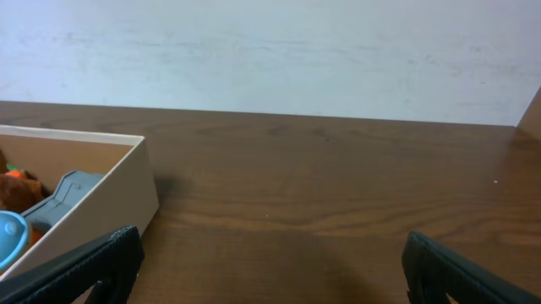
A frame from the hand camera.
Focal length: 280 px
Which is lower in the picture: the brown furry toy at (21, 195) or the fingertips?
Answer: the fingertips
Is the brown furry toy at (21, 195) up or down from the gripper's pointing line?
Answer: down
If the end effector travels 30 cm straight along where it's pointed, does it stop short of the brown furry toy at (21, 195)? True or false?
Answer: false
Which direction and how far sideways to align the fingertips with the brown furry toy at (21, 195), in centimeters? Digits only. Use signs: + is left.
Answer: +25.3
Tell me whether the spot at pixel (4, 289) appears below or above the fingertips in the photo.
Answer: below
